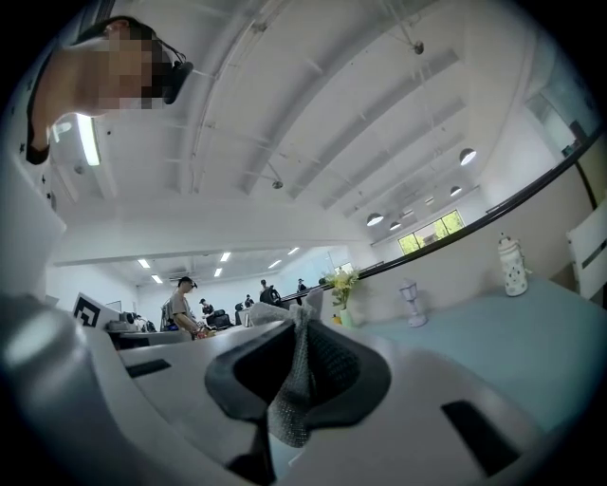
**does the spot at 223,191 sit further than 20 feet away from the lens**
no

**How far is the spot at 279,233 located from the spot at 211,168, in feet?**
6.5 feet

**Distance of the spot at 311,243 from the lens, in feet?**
13.1 feet

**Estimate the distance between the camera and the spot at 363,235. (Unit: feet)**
19.6 feet

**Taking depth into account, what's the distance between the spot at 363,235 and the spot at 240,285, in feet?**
18.2 feet

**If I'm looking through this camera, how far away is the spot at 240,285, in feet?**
17.2 feet

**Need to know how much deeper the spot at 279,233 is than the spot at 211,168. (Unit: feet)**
3.7 feet

